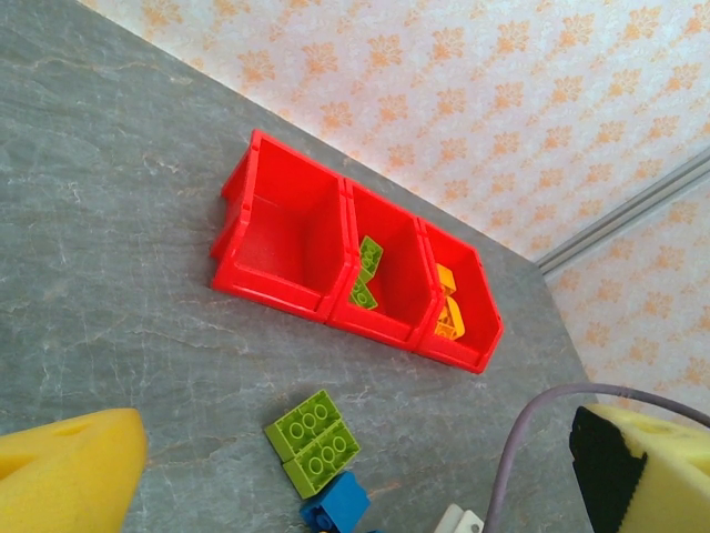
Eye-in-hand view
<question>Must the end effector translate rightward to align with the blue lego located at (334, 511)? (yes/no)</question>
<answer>no</answer>
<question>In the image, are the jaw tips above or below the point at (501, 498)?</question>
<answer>above</answer>
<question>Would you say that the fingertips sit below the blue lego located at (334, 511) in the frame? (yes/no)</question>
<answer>no</answer>
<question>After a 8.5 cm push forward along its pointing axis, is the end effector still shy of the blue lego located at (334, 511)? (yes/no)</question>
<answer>yes</answer>
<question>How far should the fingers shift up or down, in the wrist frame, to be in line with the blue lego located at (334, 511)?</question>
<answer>23.9 cm down</answer>
